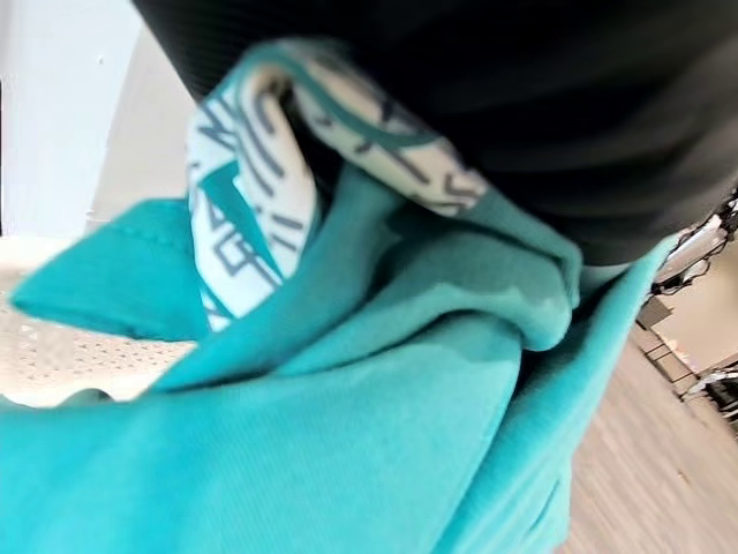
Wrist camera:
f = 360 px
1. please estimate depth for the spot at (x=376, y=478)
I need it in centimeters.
6.1 cm.
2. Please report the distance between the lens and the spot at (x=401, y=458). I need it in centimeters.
6.2 cm.
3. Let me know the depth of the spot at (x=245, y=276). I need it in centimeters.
7.0 cm.
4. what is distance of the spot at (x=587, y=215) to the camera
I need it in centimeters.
6.4 cm.
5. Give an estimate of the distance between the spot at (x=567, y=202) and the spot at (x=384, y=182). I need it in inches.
1.3 in.
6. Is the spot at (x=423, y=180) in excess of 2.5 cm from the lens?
Yep.
